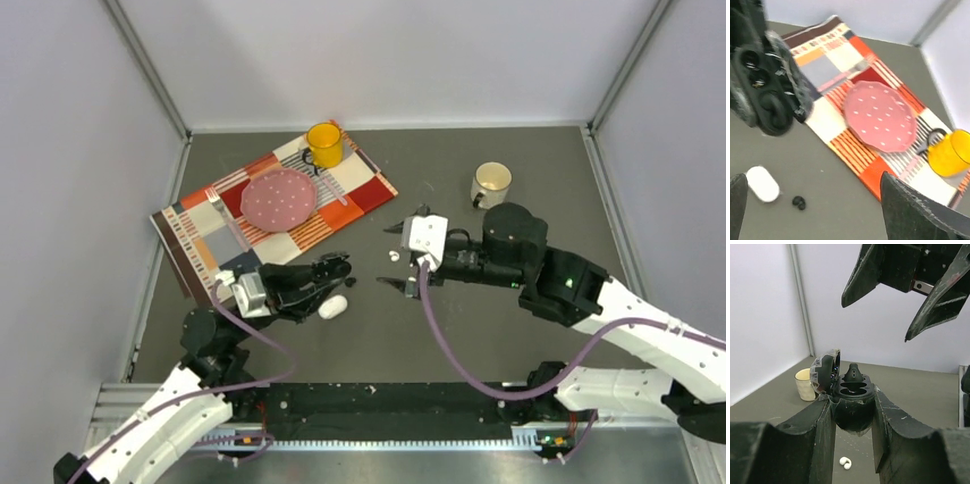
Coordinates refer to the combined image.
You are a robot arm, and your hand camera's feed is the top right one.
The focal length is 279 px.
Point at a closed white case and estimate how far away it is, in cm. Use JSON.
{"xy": [763, 184], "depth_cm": 47.3}
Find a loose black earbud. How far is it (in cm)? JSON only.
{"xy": [798, 202], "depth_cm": 49.5}
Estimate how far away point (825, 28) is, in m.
0.758
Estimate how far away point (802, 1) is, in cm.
72.8
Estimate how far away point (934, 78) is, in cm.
84.5
